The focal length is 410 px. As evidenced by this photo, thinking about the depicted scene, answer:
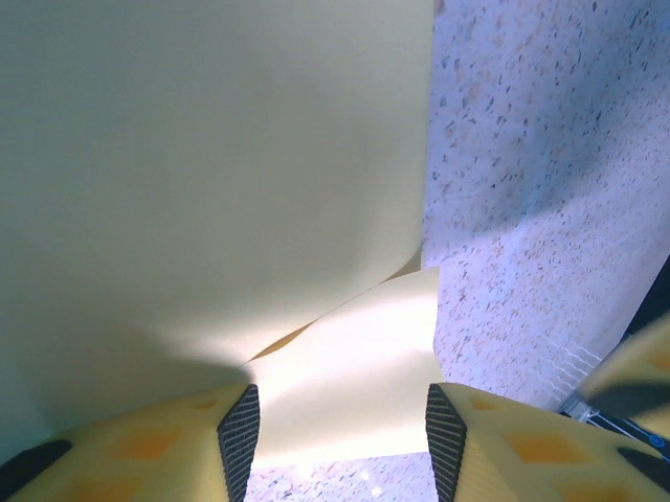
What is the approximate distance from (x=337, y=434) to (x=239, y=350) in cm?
5.5

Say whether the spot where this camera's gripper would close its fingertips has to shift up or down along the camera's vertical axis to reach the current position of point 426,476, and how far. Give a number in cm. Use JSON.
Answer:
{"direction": "down", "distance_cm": 8.8}

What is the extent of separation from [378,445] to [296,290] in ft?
0.260

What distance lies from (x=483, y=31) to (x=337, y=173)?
48mm

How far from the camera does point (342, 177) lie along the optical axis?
82mm

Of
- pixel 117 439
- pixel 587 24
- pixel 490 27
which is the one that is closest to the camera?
pixel 117 439

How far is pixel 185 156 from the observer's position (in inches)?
2.37

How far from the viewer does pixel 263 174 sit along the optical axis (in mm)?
70

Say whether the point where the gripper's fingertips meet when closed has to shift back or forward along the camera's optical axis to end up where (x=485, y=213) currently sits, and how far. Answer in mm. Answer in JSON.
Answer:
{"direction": "forward", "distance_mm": 36}

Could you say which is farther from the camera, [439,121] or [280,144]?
[439,121]

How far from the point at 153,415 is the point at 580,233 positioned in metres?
0.209

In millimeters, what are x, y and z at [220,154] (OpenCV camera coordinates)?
(-18, -15, 64)

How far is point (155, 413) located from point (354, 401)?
0.209 feet

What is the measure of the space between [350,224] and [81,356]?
5.5 centimetres

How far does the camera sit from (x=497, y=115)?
10.9cm

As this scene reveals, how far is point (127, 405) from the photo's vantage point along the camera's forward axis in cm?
7.3

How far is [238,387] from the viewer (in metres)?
0.085

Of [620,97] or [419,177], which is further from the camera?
[620,97]

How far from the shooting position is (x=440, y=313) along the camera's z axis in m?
0.139

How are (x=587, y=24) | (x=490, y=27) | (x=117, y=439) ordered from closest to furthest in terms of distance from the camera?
1. (x=117, y=439)
2. (x=490, y=27)
3. (x=587, y=24)

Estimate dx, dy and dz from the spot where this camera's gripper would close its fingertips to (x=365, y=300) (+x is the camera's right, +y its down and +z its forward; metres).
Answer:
(0.007, -0.021, 0.011)

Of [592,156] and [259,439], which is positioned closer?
[259,439]

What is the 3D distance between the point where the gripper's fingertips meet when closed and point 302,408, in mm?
18

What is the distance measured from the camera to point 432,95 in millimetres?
89

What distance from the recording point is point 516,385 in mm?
259

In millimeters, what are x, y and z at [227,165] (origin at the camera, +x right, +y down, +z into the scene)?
(-17, -14, 65)

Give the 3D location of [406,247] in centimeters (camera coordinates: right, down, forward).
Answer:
(1.9, -0.1, 10.8)
